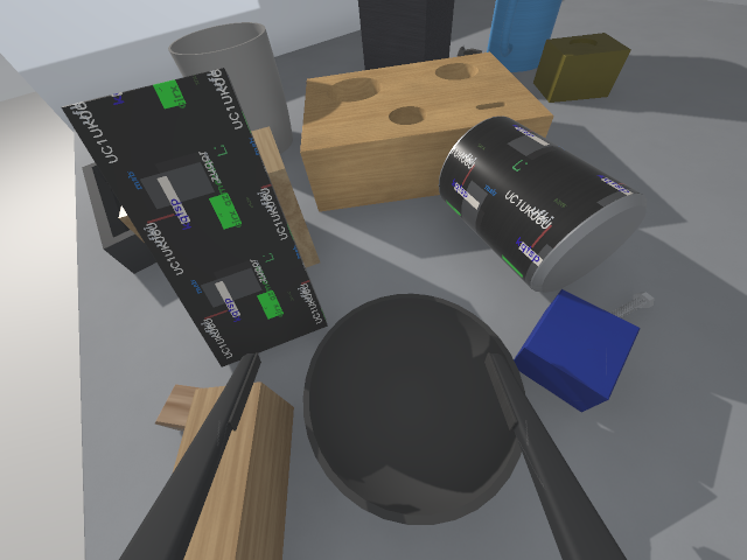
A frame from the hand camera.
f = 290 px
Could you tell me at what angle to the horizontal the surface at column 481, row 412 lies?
Approximately 40 degrees
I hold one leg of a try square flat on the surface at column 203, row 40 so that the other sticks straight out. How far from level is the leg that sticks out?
Approximately 0 degrees
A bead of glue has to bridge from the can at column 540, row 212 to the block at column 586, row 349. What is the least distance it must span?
Approximately 7 millimetres
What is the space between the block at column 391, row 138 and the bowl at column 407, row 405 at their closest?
Approximately 124 millimetres
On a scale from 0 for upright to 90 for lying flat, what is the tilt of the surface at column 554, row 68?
Approximately 1 degree
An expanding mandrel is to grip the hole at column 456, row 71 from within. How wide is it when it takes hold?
Approximately 42 millimetres
